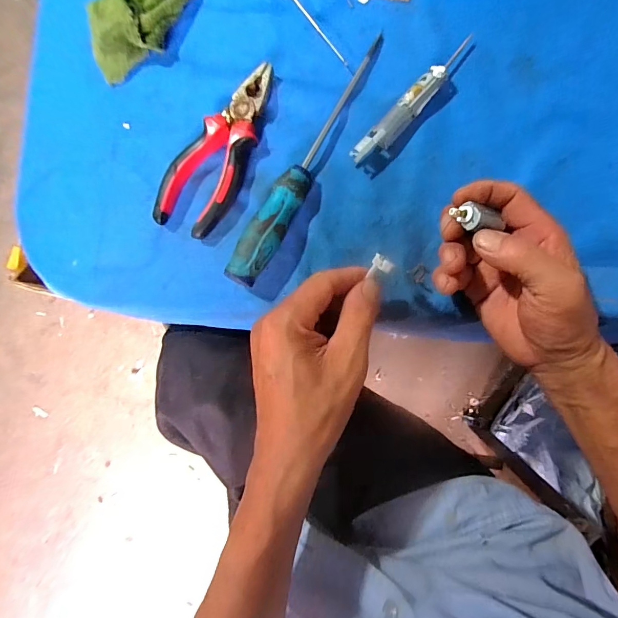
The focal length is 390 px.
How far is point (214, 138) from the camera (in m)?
0.325
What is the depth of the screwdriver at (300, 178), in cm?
32.6
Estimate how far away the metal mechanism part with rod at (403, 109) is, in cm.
33.3
